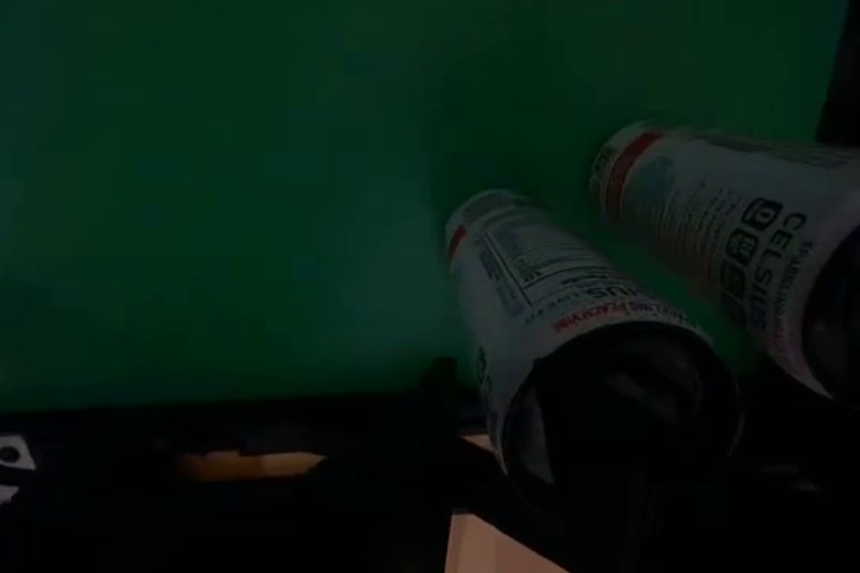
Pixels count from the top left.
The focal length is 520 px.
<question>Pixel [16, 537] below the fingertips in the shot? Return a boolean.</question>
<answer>true</answer>
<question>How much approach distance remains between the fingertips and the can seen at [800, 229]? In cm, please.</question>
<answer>1.3</answer>
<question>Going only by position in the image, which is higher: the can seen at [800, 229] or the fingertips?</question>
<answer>the can seen at [800, 229]</answer>
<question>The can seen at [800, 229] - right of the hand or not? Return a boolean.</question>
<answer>true</answer>
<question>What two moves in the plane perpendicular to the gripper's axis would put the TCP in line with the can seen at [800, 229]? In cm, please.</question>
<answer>6.6 right, then 3.0 up</answer>
